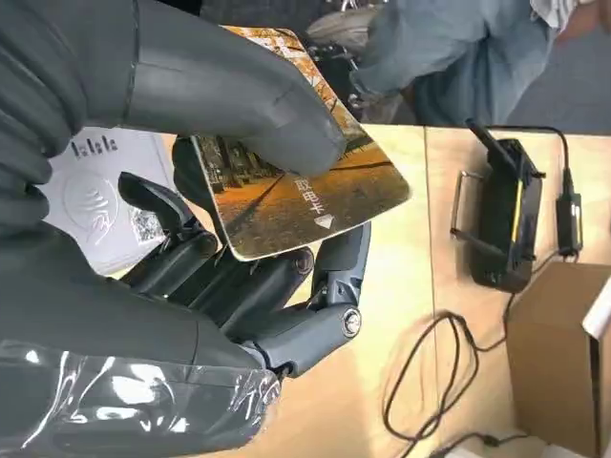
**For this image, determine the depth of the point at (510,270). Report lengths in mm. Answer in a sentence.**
The depth is 485 millimetres.

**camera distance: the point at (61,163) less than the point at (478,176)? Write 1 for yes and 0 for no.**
1

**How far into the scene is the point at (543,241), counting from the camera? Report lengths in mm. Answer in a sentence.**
It's 711 millimetres away.

